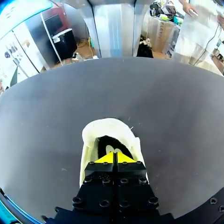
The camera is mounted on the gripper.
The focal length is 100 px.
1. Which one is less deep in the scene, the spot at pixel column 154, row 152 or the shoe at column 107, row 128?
the shoe at column 107, row 128
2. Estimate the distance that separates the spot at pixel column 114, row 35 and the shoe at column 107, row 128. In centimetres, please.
56.0 cm
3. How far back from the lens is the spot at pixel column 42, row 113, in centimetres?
23.9 cm
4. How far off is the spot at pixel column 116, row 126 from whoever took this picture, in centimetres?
11.1 cm
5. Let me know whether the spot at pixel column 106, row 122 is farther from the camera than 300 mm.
no
